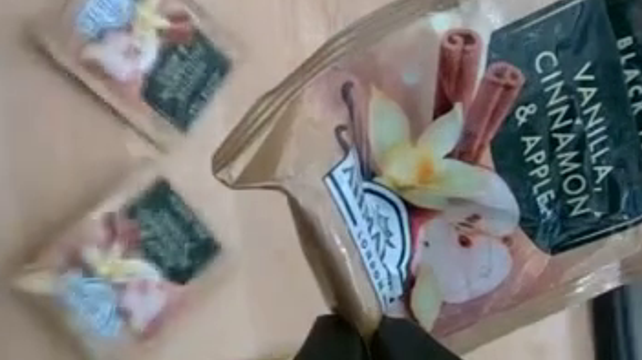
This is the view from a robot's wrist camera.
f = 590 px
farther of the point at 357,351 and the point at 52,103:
point at 52,103
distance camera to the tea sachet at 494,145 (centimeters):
11.8
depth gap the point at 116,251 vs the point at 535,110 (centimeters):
11.8
